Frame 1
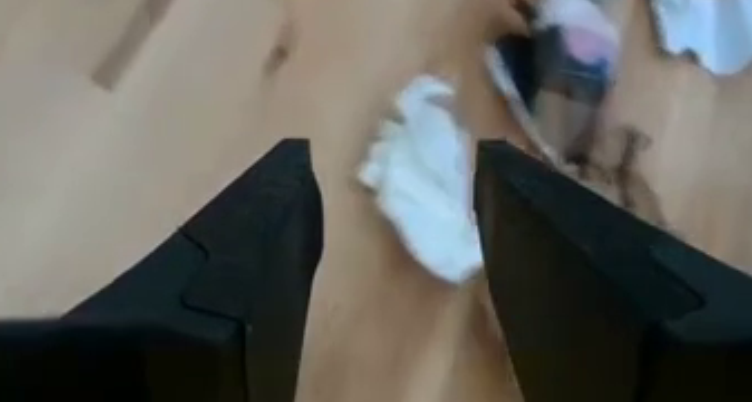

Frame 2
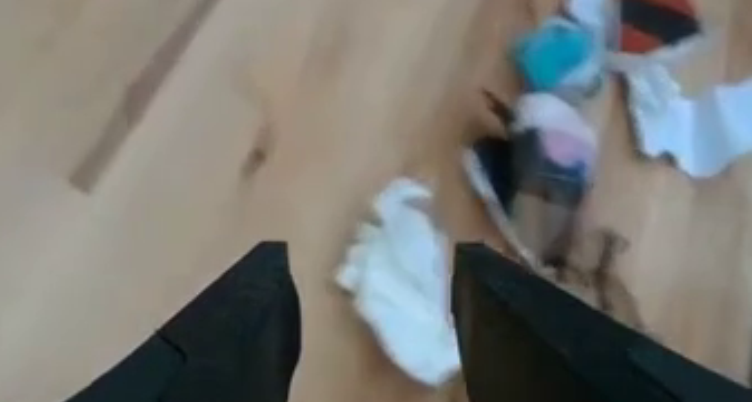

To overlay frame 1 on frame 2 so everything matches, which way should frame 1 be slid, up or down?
Down.

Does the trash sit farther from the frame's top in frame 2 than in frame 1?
Yes.

